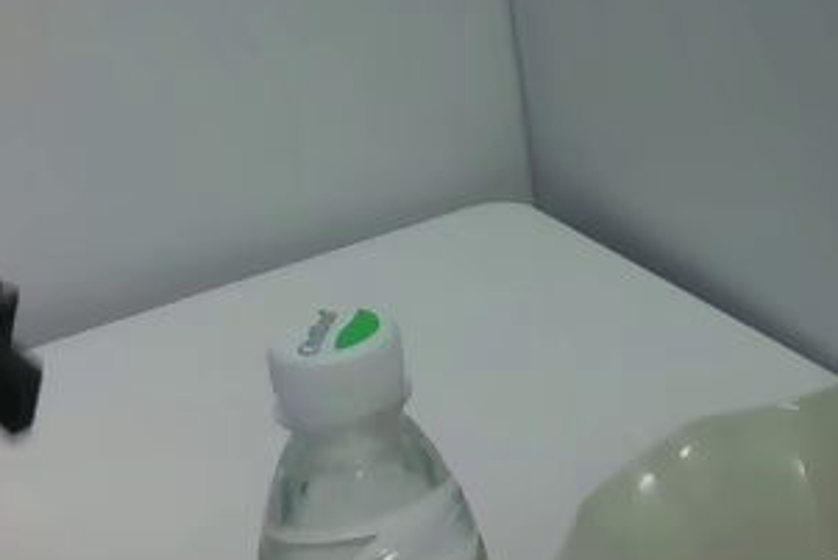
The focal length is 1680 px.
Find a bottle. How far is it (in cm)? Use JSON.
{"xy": [368, 533], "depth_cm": 40.4}
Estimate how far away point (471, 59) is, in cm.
94.7
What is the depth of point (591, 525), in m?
0.541
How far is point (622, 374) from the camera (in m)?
0.741
